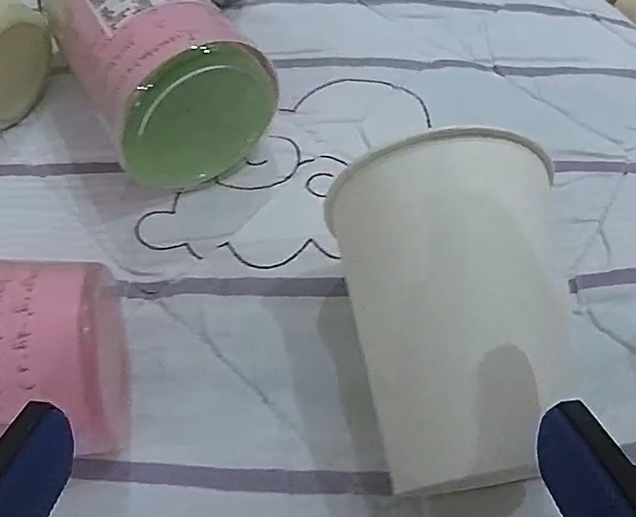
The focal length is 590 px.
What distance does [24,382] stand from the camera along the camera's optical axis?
132 millimetres

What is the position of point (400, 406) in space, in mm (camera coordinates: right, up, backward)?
(20, -36, -142)

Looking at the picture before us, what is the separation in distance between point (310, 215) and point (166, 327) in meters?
0.07

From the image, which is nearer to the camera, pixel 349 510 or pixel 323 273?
pixel 349 510

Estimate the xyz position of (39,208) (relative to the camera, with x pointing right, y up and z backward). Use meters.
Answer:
(-0.114, 0.020, -0.223)

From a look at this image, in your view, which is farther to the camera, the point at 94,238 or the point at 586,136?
the point at 586,136

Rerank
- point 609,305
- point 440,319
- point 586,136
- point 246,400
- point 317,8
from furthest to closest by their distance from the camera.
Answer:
point 317,8 > point 586,136 > point 609,305 > point 246,400 > point 440,319

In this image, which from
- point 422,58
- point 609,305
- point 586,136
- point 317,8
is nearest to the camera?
point 609,305

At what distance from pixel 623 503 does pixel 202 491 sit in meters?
0.12

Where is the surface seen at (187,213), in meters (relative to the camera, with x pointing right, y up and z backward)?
(-0.050, 0.017, -0.224)

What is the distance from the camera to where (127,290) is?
20.3cm

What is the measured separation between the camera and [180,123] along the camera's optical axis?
202 mm

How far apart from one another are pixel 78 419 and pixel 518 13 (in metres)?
0.31

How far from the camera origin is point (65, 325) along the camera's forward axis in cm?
13.8

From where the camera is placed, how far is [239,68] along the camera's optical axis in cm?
20.0

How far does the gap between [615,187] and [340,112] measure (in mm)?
127

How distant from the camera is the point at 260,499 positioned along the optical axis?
162mm

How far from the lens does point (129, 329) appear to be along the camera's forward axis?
0.638 feet

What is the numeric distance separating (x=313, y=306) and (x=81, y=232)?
0.10 meters

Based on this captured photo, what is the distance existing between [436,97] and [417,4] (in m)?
0.08

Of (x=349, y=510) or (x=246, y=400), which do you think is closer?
(x=349, y=510)

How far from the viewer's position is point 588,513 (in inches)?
3.49

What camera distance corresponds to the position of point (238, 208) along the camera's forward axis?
0.739 feet
